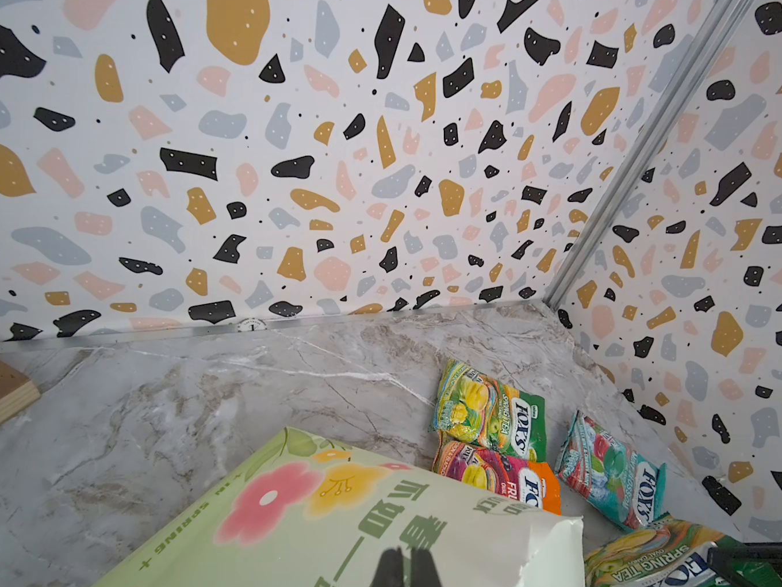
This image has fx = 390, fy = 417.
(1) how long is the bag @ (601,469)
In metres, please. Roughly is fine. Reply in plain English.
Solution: About 0.15m.
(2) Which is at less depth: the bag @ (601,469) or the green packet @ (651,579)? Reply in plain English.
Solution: The green packet is in front.
